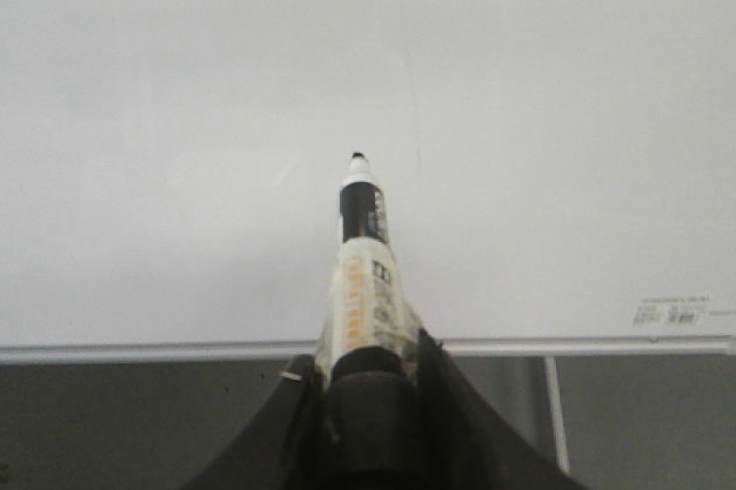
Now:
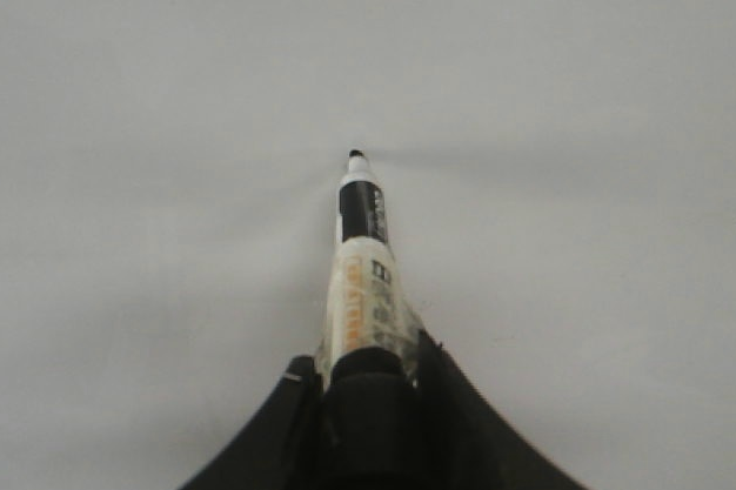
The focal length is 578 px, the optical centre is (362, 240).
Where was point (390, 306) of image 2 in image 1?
moved
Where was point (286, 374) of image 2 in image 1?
on the gripper
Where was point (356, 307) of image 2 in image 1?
moved
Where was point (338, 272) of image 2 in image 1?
moved
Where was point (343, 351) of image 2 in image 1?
moved
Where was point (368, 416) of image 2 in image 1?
moved
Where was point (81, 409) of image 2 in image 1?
[78, 45]
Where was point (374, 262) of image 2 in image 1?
moved
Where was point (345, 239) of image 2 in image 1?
moved
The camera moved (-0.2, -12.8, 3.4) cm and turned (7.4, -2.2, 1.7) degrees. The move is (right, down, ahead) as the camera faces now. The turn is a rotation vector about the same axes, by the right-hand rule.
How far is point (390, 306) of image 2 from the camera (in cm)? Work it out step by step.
Match in image 1: it moved, so can't triangulate
Depth by eye: about 12.6 cm
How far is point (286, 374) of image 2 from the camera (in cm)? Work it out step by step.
Match in image 1: it moves with the camera, so can't triangulate
Depth by eye: about 10.4 cm
